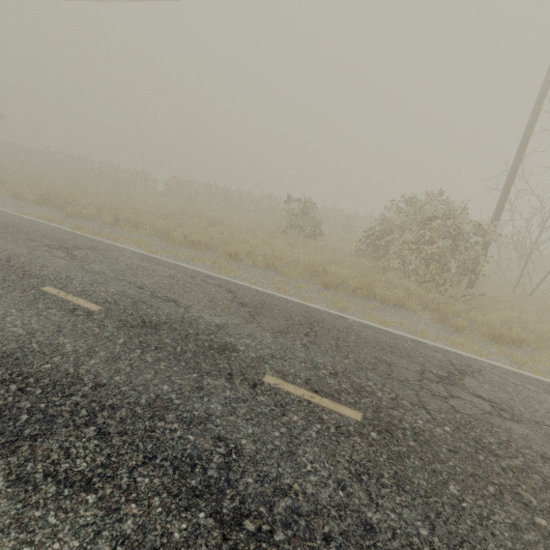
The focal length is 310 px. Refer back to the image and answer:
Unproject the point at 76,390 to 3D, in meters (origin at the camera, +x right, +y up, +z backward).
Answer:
(-2.51, -1.48, -3.94)

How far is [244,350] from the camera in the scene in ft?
17.6

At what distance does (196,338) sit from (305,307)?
3.22 m

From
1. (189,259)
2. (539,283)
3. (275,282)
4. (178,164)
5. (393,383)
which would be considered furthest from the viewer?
(178,164)

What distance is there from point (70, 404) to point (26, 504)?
3.81 ft

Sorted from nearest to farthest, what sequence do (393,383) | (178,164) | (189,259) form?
1. (393,383)
2. (189,259)
3. (178,164)

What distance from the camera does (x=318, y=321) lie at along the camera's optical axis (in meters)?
7.11

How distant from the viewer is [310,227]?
16153 millimetres

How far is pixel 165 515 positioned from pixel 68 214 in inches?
553

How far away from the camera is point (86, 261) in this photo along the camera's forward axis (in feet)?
26.7

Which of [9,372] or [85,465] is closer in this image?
[85,465]

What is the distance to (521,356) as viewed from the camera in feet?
23.8

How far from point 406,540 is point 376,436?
1205 millimetres

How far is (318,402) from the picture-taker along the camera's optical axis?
4.40 m

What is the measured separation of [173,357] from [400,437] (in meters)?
3.47

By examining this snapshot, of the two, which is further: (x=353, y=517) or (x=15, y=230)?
(x=15, y=230)

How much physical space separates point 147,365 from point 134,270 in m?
4.27

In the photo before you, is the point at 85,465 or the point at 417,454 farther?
the point at 417,454

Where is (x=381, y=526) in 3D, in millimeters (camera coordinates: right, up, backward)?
(1025, -2418, -2921)

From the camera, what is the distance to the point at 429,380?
5.47 meters

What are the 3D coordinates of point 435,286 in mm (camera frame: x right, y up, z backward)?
(5809, -430, -11079)

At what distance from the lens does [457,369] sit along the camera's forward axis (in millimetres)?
6054

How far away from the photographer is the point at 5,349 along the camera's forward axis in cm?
446
